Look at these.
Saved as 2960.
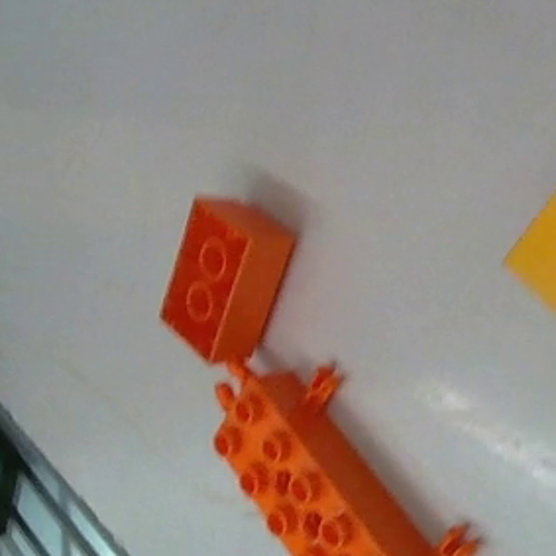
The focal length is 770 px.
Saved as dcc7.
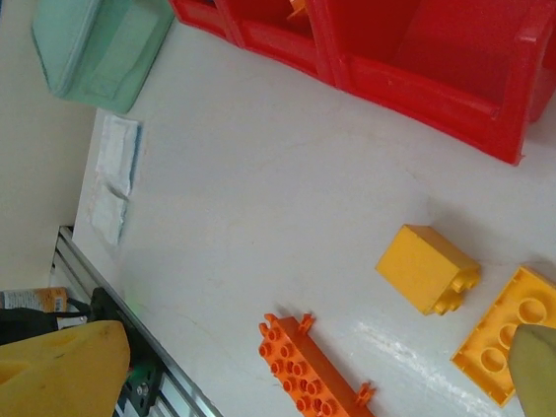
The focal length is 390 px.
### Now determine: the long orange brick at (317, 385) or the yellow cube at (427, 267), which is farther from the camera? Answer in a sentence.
Between the long orange brick at (317, 385) and the yellow cube at (427, 267), the one lying at greater depth is the long orange brick.

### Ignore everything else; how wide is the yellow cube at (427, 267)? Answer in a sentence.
In reality, the yellow cube at (427, 267) is 0.050m wide.

